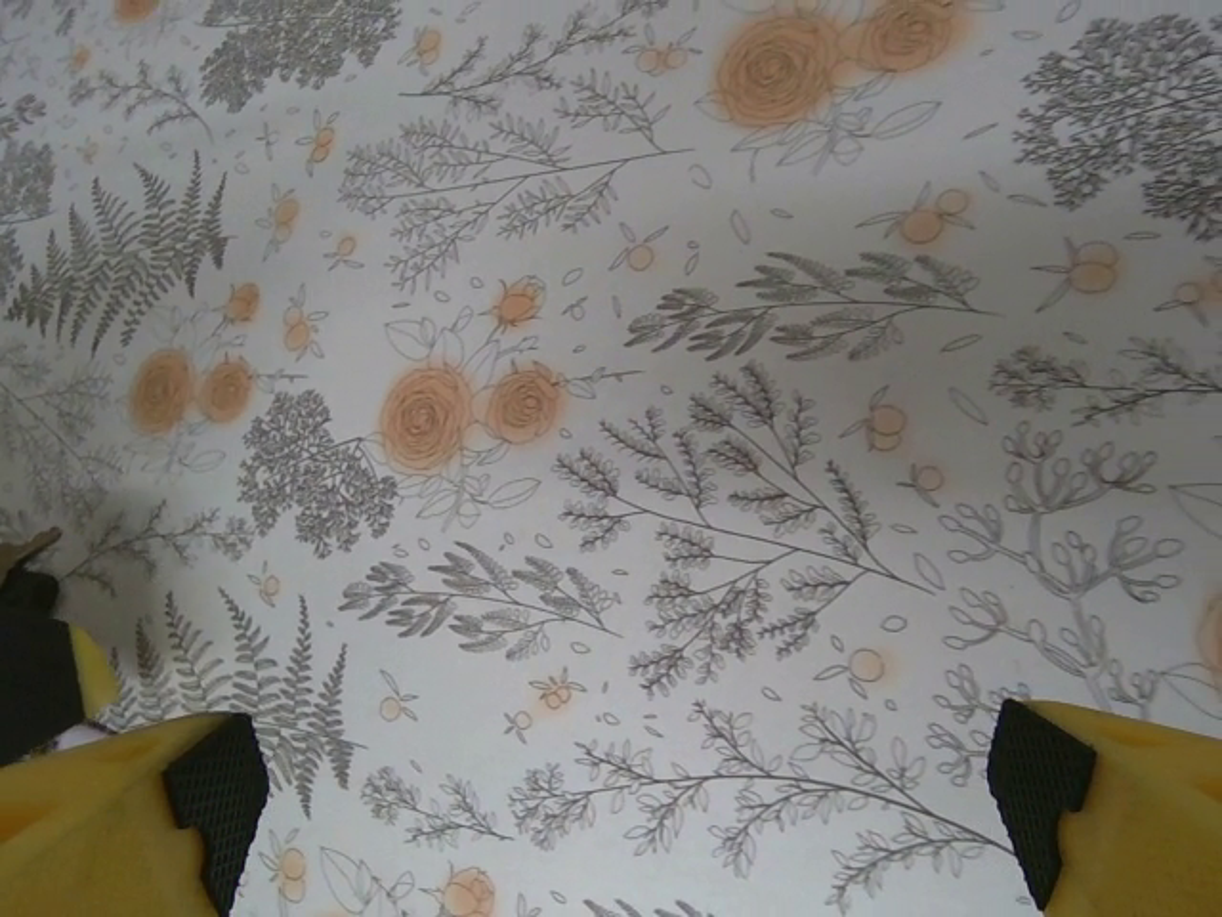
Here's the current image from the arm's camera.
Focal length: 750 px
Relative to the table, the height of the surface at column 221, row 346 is 0mm.
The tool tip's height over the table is 132mm.
